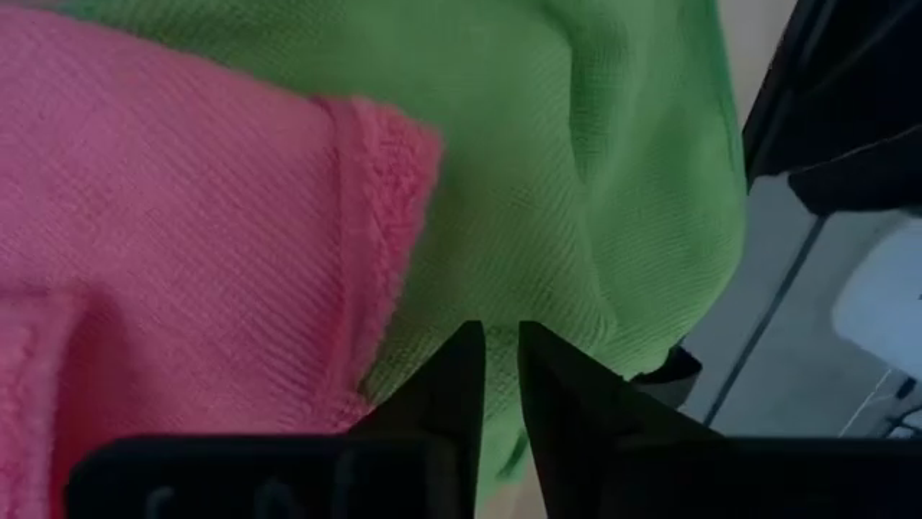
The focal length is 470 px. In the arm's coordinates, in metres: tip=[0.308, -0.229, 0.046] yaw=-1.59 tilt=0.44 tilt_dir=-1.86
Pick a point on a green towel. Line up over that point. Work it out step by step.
Green towel: at (607, 173)
Going straight down, the gripper lands at: (491, 326)
Error right in the picture ~ 0.056 m
Error up in the picture ~ 0.026 m
Picture right, in the arm's axes = (cos(yaw), sin(yaw)) = (cos(-1.59), sin(-1.59)) = (-0.019, -1.000)
Picture up, in the arm's axes = (-sin(yaw), cos(yaw)) = (1.000, -0.019)
Move = error right * picture right + error up * picture up = 0.056 * (-0.019, -1.000) + 0.026 * (1.000, -0.019) = (0.025, -0.056) m
Target = tip + move = (0.308, -0.229) + (0.025, -0.056) = (0.333, -0.285) m
Length of the move = sqrt(0.025**2 + (-0.056)**2) = 0.061 m
Lined up already (within 0.02 m)? 0.061 >= 0.02, so no
